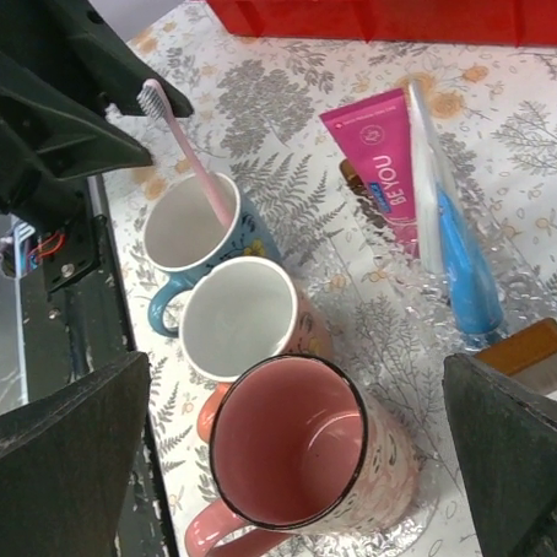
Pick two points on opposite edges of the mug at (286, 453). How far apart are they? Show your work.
Physical size ≈ 8.8 cm
Endpoints: (260, 364), (310, 534)
Apparent size = √((310 - 260)² + (534 - 364)²) = 177 px
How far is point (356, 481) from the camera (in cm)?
24.0
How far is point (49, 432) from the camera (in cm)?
9.1
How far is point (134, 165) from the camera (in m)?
0.32
